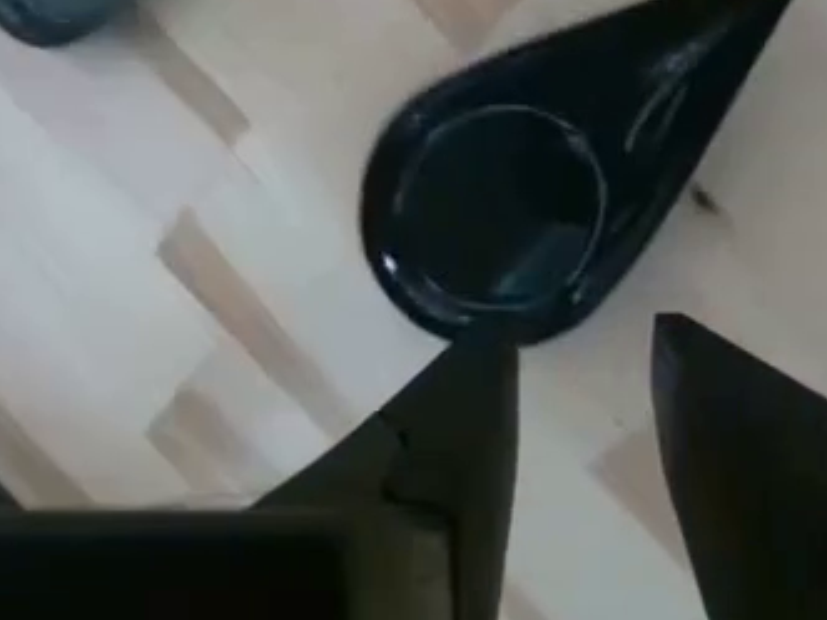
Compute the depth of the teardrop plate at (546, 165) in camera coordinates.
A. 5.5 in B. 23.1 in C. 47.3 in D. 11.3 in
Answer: A.
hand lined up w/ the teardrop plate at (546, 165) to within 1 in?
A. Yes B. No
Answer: A.
